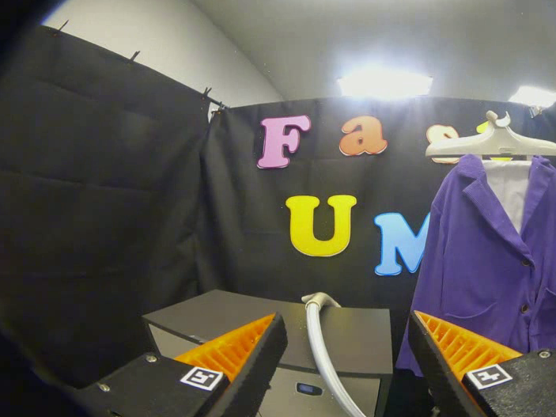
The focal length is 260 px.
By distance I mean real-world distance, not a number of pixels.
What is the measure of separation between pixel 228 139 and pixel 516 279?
1326 mm

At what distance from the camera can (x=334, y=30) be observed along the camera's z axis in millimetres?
1942

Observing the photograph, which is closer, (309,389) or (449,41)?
(309,389)

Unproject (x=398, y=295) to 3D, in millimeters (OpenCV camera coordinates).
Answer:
(488, 431, 953)

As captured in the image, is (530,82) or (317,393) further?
(530,82)

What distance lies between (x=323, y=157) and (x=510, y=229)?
941 mm

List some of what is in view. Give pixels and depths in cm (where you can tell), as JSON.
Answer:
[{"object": "purple jacket", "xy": [501, 252], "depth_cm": 37.8}, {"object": "white hanger", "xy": [495, 143]}]

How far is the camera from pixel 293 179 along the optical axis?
123.0cm

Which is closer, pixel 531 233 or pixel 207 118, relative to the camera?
pixel 531 233

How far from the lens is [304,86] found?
3.170 metres

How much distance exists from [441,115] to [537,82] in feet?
9.900

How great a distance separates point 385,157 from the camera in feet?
3.617

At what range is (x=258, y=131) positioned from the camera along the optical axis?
1.283m

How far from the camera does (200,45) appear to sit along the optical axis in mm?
1559

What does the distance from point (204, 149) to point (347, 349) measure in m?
1.198

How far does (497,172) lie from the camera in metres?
0.419

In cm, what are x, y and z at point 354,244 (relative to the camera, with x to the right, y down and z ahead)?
(32.7, 17.9, 107.7)

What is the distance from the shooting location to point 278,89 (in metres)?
3.235
